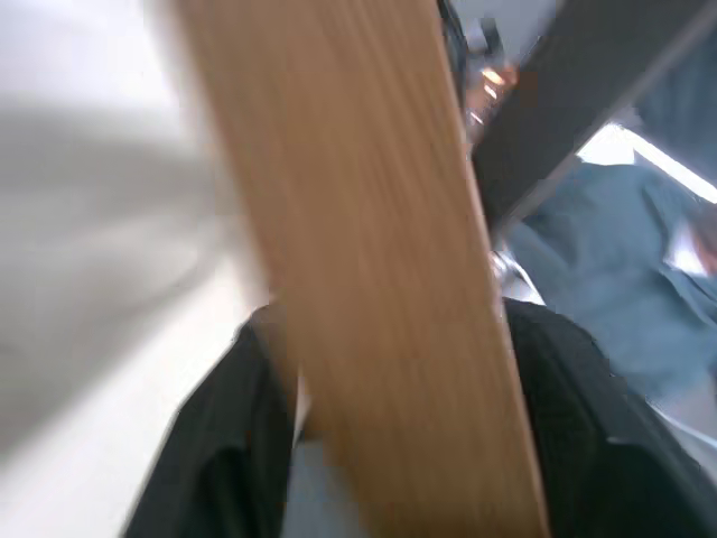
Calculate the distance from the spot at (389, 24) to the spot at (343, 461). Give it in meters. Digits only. 0.070
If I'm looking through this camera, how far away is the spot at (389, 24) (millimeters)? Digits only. 61
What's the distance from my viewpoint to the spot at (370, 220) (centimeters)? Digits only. 6.6
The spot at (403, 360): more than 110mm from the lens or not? no
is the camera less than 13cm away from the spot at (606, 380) yes
